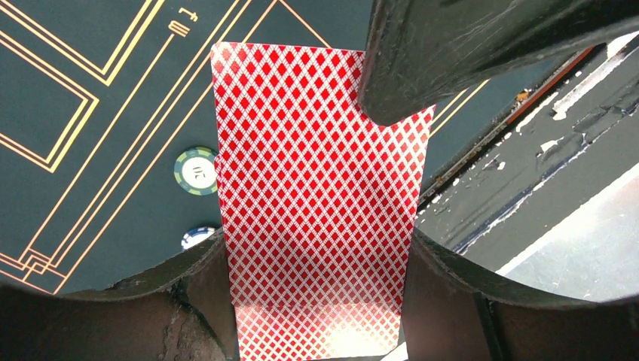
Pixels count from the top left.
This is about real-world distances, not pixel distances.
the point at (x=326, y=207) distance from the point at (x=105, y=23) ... 22.7 cm
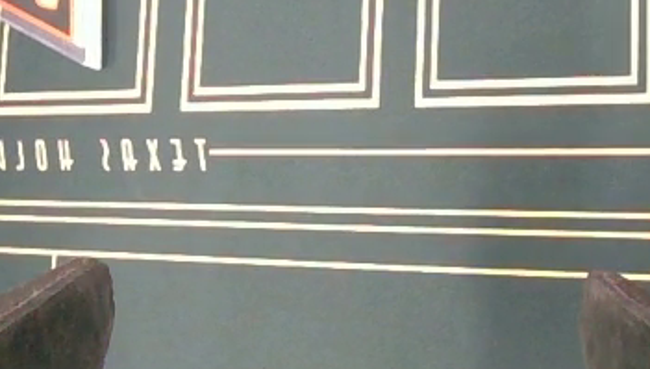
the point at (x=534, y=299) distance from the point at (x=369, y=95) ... 9.0 cm
